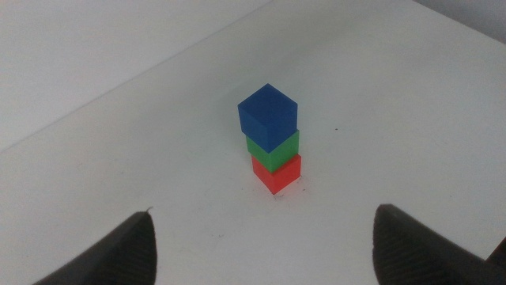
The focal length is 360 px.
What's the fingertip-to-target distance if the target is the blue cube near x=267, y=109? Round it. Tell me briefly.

Close to 0.29m.

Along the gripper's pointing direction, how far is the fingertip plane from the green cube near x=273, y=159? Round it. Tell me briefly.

I'd say 0.31m.

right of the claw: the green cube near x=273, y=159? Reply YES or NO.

YES.

